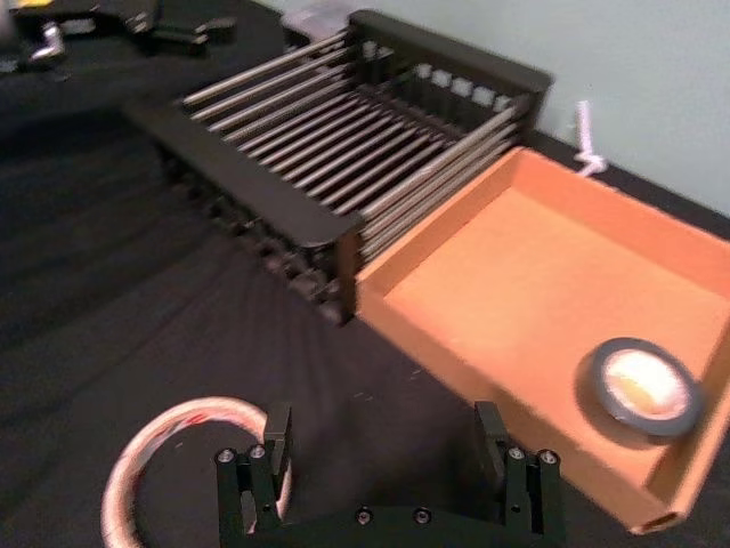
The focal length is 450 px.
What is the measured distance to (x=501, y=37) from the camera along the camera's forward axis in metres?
0.449

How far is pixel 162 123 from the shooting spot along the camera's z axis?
0.308 metres

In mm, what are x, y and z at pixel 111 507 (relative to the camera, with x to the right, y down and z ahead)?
(-129, 114, 224)

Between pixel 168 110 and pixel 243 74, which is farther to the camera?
pixel 243 74

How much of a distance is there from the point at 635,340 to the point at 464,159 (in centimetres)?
16.3

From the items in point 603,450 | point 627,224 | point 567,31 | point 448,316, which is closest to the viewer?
point 603,450

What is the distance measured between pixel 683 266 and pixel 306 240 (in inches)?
11.16

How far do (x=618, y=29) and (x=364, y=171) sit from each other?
0.800ft

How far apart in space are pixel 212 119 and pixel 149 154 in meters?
0.102

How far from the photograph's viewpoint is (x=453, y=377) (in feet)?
0.874

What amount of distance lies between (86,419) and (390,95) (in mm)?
384

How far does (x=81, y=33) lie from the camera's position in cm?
33.0

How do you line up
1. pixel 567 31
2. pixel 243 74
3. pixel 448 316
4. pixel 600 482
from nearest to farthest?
pixel 600 482 → pixel 448 316 → pixel 243 74 → pixel 567 31

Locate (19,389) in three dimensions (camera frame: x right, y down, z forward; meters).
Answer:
(-0.215, 0.068, 0.275)

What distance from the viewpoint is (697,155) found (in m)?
0.383

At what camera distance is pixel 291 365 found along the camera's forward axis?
0.938 feet

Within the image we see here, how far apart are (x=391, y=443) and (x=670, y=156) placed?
359 mm

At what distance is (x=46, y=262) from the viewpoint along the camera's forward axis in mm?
345

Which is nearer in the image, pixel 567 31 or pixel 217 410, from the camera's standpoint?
pixel 217 410

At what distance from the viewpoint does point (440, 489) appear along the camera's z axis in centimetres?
23.8

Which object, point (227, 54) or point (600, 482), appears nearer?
point (600, 482)

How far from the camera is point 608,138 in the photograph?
42.8 centimetres

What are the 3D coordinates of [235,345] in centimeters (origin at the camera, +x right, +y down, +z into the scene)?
(-8.7, 4.3, 29.6)
